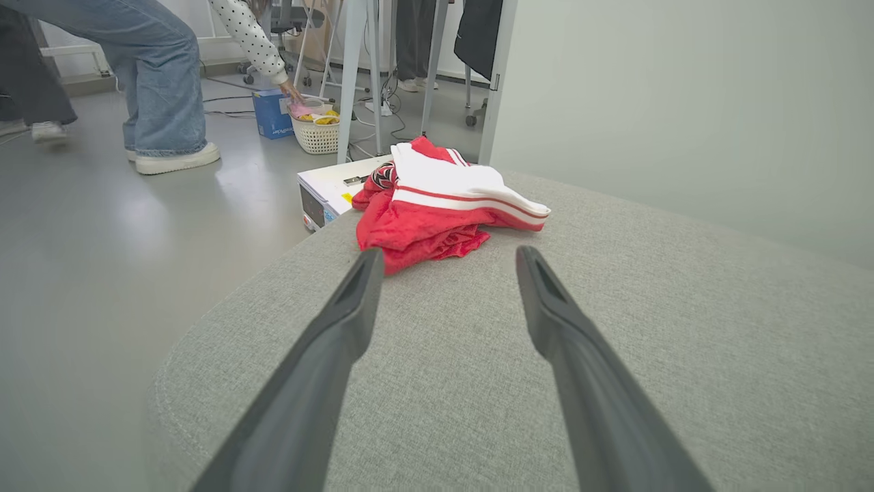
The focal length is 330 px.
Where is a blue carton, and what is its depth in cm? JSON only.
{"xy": [268, 100], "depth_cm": 133.2}
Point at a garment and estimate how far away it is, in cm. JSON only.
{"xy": [147, 39], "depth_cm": 94.8}
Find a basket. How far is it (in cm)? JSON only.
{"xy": [317, 135], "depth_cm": 125.3}
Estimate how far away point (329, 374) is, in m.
0.071
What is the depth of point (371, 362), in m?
0.220
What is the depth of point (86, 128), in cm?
148.9
